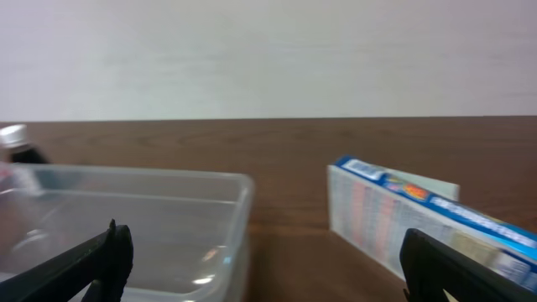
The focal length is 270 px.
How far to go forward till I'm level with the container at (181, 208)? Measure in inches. 6.6 in
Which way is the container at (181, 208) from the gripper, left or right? Left
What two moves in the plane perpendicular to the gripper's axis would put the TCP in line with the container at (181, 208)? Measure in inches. Left: 3.6 in, down: 4.2 in
